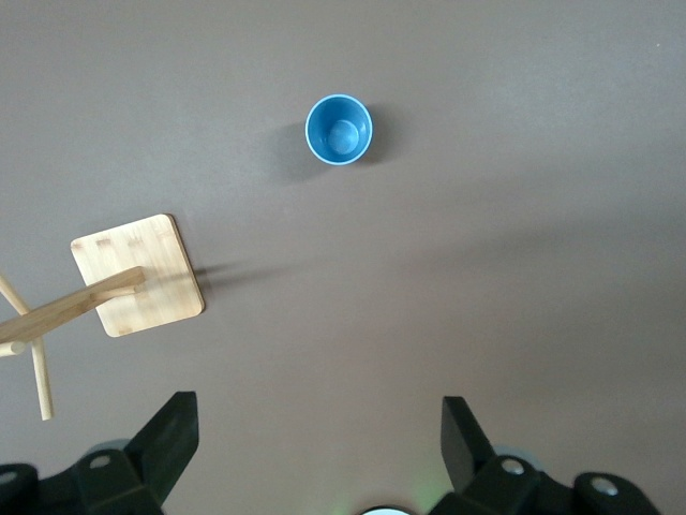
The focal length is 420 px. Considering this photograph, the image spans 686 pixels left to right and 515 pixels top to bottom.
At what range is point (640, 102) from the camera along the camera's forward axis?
56.9 centimetres

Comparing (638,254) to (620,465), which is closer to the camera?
(638,254)

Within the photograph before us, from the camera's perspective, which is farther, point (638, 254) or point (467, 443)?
point (638, 254)

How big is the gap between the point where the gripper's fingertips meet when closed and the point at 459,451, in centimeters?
5.9

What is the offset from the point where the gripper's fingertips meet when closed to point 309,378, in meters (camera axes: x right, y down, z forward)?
(-0.049, 0.123, 0.498)

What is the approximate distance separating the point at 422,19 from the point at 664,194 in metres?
0.425

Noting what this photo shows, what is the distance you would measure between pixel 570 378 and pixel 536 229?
0.820 ft

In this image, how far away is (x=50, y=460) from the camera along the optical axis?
2.300ft

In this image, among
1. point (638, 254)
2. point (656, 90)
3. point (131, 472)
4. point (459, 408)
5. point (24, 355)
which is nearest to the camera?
point (131, 472)

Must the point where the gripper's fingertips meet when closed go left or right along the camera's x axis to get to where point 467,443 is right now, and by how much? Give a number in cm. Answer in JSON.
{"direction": "right", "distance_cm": 4.5}

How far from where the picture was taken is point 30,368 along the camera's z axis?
2.189 ft

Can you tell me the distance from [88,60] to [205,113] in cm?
17.3

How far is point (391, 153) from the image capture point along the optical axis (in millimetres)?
589

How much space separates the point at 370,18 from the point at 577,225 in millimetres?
413

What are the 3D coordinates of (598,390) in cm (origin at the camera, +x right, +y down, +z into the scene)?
(40.3, 20.4, 65.8)

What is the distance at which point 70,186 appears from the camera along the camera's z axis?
0.605 metres

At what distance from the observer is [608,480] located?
9.9cm

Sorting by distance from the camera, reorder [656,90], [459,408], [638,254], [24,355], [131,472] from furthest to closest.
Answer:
[24,355], [638,254], [656,90], [459,408], [131,472]

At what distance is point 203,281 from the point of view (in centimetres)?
63.2

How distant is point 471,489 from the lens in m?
0.099

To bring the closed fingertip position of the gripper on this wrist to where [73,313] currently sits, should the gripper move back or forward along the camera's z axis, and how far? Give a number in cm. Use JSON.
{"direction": "forward", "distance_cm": 29.1}

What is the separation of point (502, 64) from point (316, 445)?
0.642 metres

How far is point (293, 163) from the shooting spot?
59.4cm

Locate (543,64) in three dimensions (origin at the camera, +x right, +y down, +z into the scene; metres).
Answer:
(0.269, -0.268, 0.561)

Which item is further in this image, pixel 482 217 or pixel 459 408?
pixel 482 217

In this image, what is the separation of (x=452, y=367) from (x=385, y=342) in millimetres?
115

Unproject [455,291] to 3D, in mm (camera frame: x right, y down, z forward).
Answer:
(164, 44, 629)
